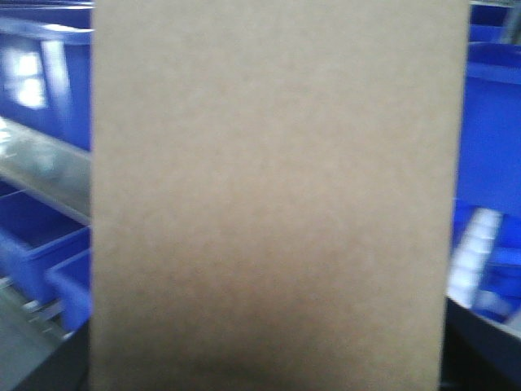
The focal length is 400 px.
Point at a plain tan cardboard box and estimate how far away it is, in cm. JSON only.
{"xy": [273, 196], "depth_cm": 7.2}
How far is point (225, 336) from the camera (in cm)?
7.3
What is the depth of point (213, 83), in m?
0.070
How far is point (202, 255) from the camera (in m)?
0.074
